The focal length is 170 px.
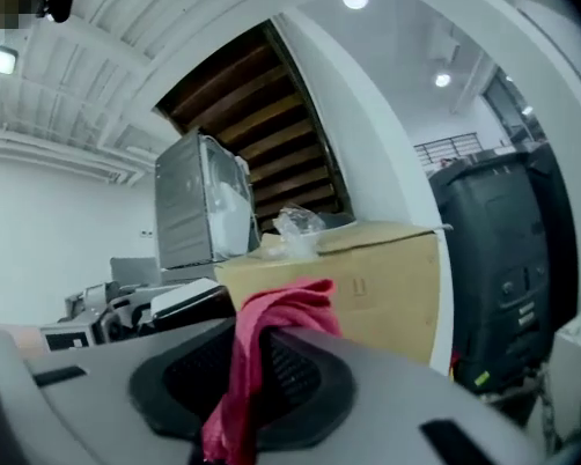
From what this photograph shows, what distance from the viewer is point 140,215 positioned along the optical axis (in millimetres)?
1982

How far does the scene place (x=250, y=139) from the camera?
166.1 cm

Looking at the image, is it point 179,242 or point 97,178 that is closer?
point 179,242

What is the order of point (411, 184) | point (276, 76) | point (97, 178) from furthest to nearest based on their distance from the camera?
1. point (97, 178)
2. point (276, 76)
3. point (411, 184)

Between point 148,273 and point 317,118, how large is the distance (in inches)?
106.94

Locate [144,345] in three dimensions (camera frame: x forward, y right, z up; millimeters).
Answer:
(49, -59, -49)

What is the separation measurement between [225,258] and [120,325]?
2.493ft

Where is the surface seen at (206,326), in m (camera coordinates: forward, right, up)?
(0.084, -0.046, -0.055)

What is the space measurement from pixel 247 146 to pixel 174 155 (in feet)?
3.190

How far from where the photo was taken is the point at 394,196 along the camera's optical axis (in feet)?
1.979

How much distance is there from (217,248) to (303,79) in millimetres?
1755

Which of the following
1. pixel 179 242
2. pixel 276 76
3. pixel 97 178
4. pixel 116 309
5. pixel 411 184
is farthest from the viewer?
pixel 97 178

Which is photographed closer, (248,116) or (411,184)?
(411,184)

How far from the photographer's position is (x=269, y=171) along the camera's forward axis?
191.5 cm

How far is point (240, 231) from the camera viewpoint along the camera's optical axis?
973 mm

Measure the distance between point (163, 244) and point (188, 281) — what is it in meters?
0.311

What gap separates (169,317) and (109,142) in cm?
238.7

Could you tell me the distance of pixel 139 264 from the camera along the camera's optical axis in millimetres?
1692

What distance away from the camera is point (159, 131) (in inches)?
53.43

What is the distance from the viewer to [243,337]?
8.9 centimetres

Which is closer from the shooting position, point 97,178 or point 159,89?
point 159,89

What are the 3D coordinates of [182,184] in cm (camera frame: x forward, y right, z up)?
(87.5, -62.0, 29.0)

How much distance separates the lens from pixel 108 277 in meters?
1.360
